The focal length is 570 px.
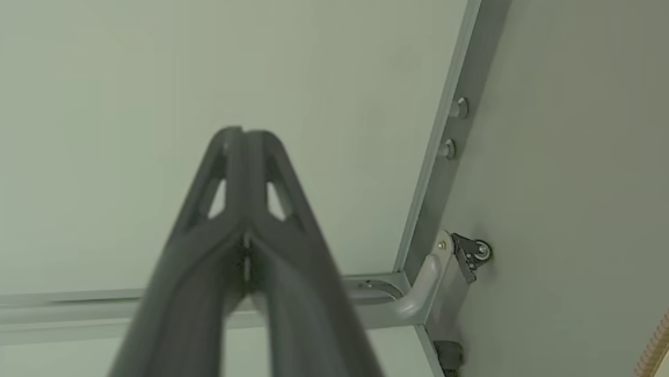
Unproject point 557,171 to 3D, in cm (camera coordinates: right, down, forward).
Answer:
(28.3, -2.6, 81.0)

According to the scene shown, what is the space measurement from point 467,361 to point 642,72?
61.5 centimetres

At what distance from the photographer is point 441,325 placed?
1.137 metres

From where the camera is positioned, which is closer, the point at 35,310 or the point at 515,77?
the point at 515,77

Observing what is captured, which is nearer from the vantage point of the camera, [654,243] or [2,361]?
[654,243]

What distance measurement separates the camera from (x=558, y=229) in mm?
820

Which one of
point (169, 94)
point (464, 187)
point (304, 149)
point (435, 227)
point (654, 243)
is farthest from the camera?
point (435, 227)

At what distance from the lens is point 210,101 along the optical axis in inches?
32.84

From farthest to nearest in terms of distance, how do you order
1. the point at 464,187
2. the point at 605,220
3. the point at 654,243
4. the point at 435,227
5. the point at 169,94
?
the point at 435,227 > the point at 464,187 > the point at 169,94 > the point at 605,220 > the point at 654,243

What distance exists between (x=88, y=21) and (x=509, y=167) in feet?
2.119

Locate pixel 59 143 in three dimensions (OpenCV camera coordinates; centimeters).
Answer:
(-42.0, -6.3, 81.7)

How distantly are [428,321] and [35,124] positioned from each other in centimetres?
78.8

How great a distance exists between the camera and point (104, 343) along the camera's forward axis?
93.6 centimetres

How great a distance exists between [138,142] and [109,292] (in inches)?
13.98

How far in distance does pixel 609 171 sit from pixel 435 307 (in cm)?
50.2

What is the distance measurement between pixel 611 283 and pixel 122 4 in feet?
2.249

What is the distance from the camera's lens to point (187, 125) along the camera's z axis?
0.853m

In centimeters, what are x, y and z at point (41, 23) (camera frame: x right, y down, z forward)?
(-39.0, -21.6, 68.6)

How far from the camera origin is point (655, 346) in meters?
0.473

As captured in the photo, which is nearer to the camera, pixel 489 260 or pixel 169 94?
pixel 169 94

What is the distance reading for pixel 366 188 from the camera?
3.362ft

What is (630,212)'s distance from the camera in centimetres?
69.9

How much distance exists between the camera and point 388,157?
0.988 meters
